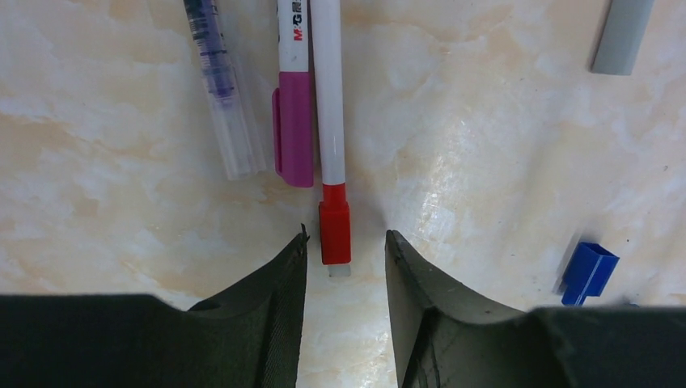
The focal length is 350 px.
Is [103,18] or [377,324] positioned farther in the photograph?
[377,324]

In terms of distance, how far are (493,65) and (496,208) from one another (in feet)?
0.203

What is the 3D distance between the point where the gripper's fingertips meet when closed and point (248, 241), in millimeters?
43

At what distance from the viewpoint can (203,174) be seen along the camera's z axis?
13.8cm

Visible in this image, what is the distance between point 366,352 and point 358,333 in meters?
0.014

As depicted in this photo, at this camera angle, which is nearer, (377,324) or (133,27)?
(133,27)

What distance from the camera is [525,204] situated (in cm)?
15.9

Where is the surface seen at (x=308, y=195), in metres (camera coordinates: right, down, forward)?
(-0.017, 0.000, 0.146)

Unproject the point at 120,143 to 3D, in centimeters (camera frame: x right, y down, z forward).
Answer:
(-8.6, -1.9, 13.0)

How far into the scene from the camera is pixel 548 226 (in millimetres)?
165

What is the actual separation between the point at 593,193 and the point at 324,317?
0.139 m

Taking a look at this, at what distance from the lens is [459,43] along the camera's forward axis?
13.0 centimetres

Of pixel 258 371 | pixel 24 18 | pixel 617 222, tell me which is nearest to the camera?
pixel 258 371

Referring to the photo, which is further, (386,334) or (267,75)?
(386,334)

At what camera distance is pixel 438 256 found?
0.164 metres

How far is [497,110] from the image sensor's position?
141mm

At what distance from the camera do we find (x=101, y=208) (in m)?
0.138

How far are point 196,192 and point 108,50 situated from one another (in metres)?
0.057

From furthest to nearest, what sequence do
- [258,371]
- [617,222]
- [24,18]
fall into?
[617,222] → [24,18] → [258,371]

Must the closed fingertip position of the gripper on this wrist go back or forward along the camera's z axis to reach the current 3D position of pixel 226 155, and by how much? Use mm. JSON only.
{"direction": "back", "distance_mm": 21}

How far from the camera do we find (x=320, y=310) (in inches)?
6.60

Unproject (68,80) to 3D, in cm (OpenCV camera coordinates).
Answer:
(-9.8, -4.0, 12.0)

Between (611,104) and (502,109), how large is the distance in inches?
1.91

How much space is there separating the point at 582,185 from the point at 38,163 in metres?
0.225

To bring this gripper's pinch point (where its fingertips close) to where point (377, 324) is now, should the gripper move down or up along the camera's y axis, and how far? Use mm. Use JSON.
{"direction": "down", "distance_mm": 46}

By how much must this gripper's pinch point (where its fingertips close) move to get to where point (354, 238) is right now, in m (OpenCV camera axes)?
(0.003, 0.001, 0.006)

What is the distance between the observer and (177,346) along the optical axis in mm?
41
